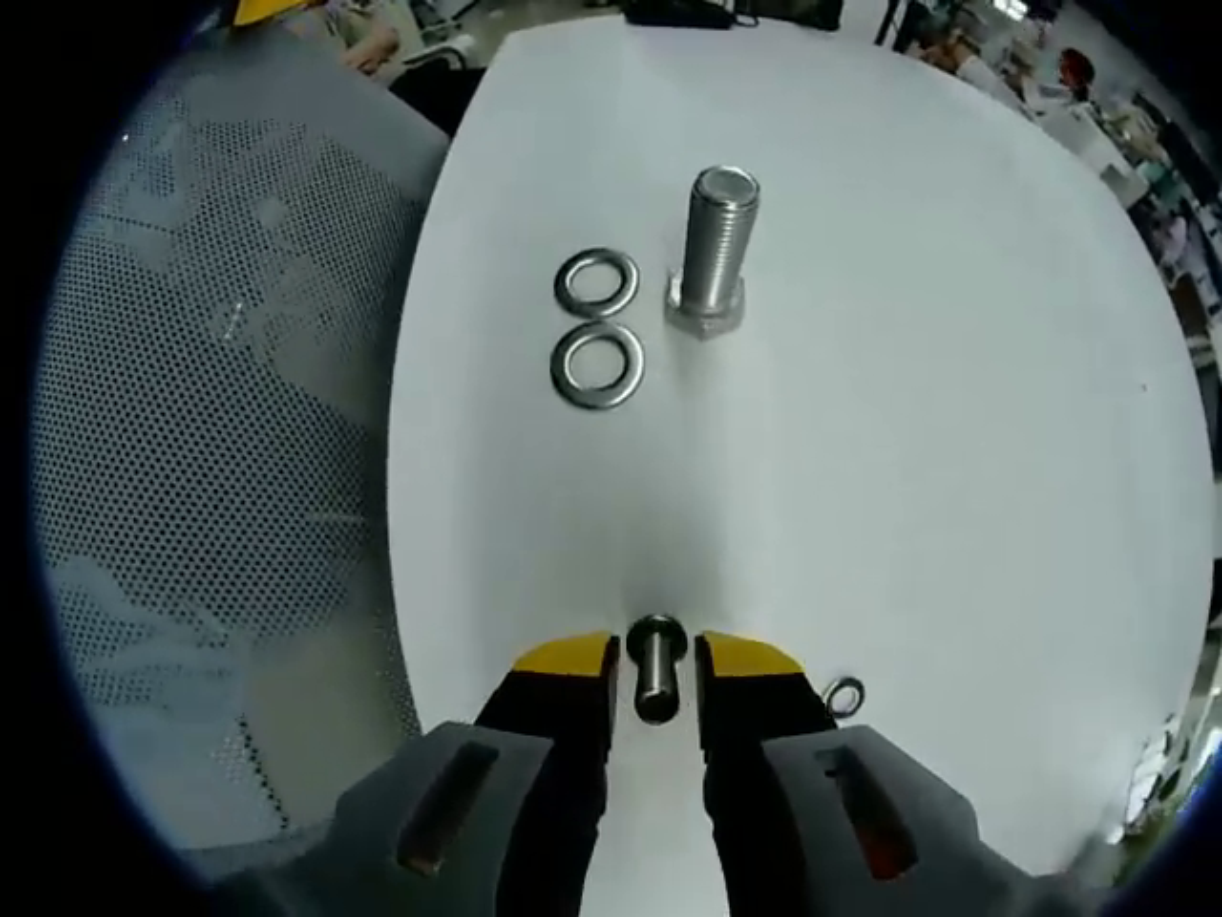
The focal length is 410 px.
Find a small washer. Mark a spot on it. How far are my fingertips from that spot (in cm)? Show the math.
Where the fingertips would meet: at (673, 625), depth ≈ 12.8 cm
Small washer: at (608, 396), depth ≈ 15.1 cm
Ahead = object depth − fingertip depth = 15.1 − 12.8 = 2.3 cm
Right of the fingertips ≈ -2.3 cm
Down from the fingertips ≈ -7.9 cm
Straight-line distance = √(ahead² + right² + down²) = √(2.3² + (-2.3)² + (-7.9)²) = 8.5 cm
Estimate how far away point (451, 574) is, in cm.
14.2
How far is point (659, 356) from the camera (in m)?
0.155
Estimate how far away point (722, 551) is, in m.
0.141
